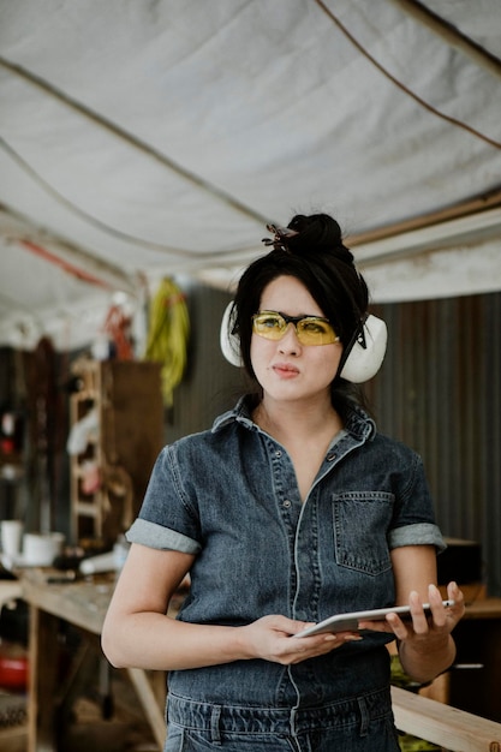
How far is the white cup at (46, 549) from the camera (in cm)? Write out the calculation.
Edges: (22, 548), (62, 548)
Actual span ≈ 19.6 cm
Span in pixels = 62 - 22 = 40 px
Focal length ≈ 990 px
Depth = focal length × actual span / span in pixels = 990 × 19.6 / 40 = 485.1 cm
